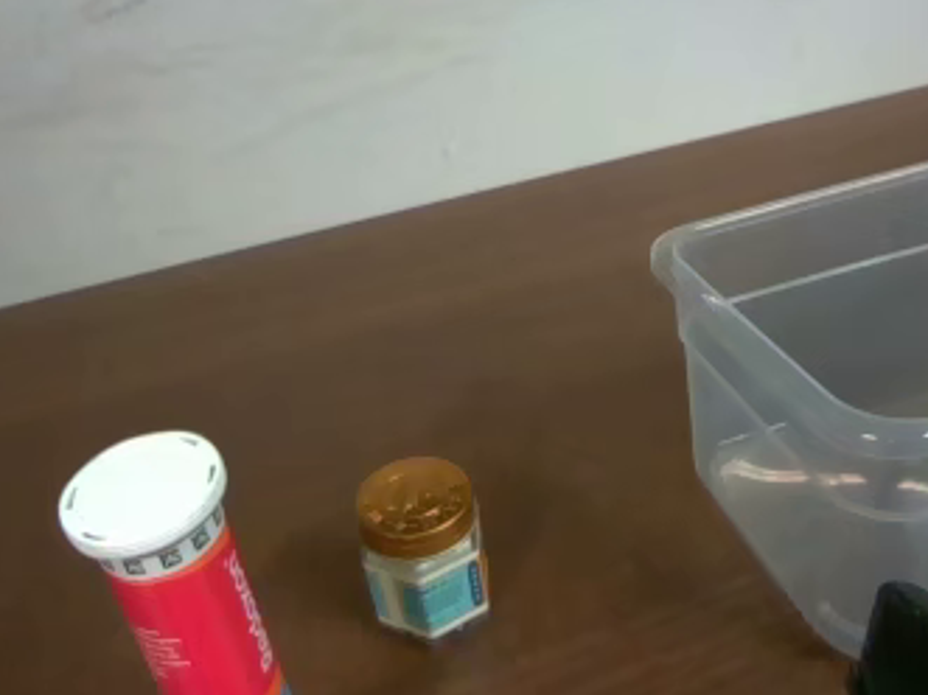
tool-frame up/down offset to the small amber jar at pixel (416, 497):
down: 11 cm
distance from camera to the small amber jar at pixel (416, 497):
29 cm
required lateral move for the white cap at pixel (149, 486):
left
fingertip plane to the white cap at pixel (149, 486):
7 cm
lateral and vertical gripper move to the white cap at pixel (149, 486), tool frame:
left: 5 cm; down: 4 cm
